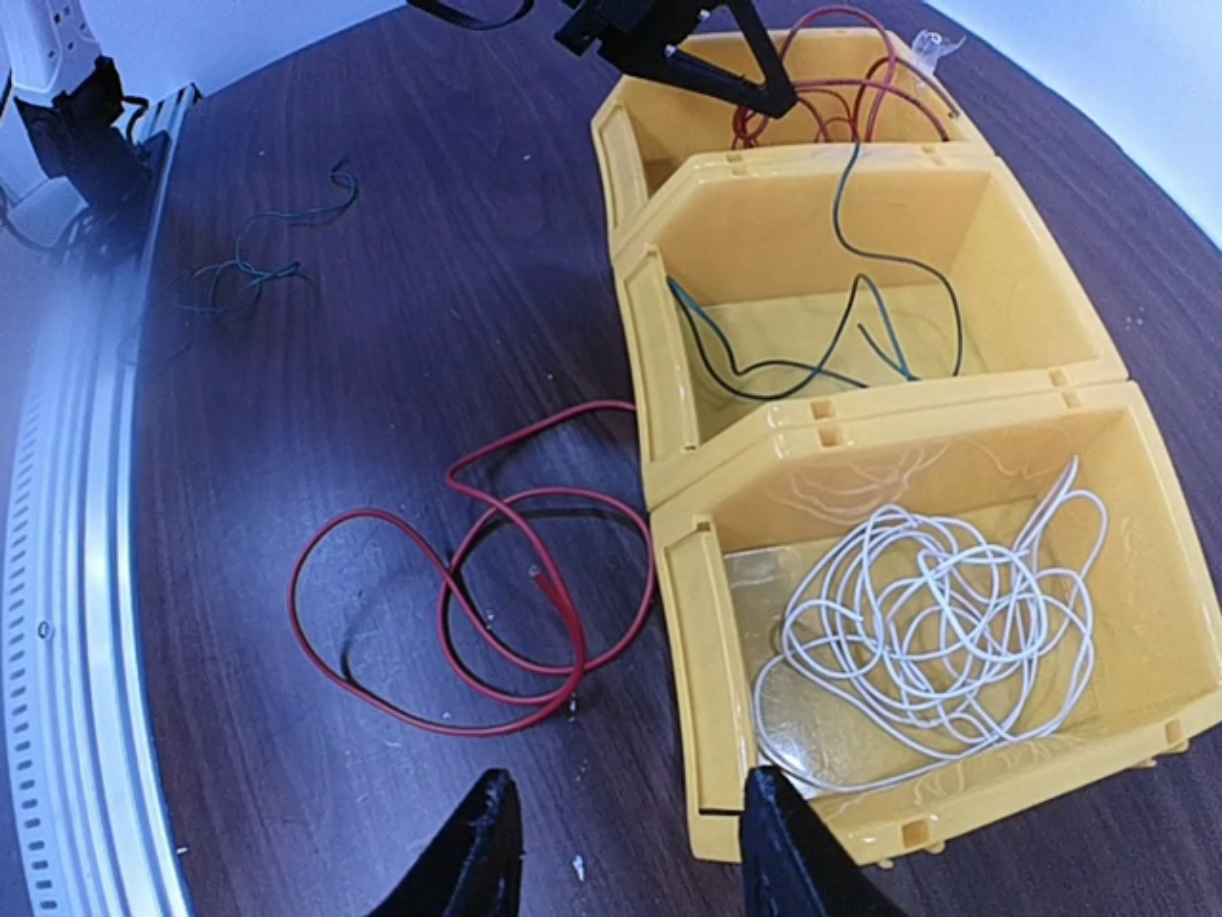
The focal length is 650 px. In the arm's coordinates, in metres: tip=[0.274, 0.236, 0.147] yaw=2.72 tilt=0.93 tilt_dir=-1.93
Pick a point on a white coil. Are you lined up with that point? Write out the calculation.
White coil: pixel (982, 602)
Going straight down, the gripper lands at: (662, 792)
Gap right in the picture ~ 0.128 m
Gap up in the picture ~ 0.060 m
Picture right, in the arm's axes = (cos(yaw), sin(yaw)) = (cos(2.72), sin(2.72)) = (-0.912, 0.409)
Picture up, in the arm's axes = (-sin(yaw), cos(yaw)) = (-0.409, -0.912)
Move = gap right * picture right + gap up * picture up = 0.128 * (-0.912, 0.409) + 0.060 * (-0.409, -0.912) = (-0.141, -0.002) m
Goal = tip + move = (0.274, 0.236) + (-0.141, -0.002) = (0.133, 0.234) m
Distance to move = sqrt((-0.141)**2 + (-0.002)**2) = 0.141 m
Lined up (within 0.02 m)? 0.141 >= 0.02, so no
